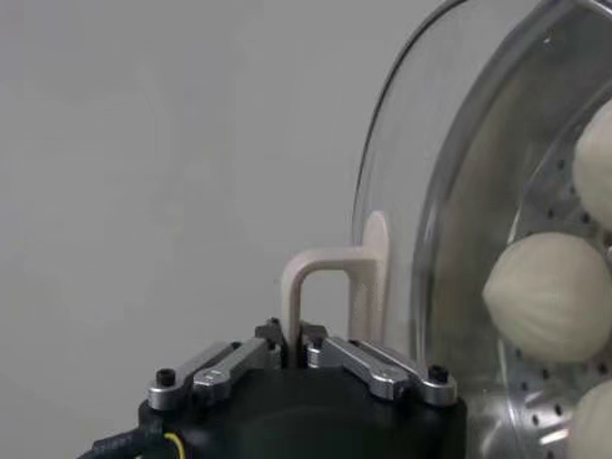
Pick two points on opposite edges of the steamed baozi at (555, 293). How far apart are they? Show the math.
Physical span ≈ 7.5 cm
Opposite edges: (526, 352), (583, 238)
Span in pixels = √((583 - 526)² + (352 - 238)²) = 127 px
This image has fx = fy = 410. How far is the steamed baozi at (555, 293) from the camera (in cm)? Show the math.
Distance from the camera = focal length · physical span / span in pixels = 410 · 7.5 / 127 = 24.2 cm
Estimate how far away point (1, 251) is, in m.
0.53
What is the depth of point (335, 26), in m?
0.50
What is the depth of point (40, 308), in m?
0.53
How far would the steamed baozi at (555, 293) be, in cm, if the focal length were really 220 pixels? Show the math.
Distance from the camera = focal length · physical span / span in pixels = 220 · 7.5 / 127 = 13.0 cm
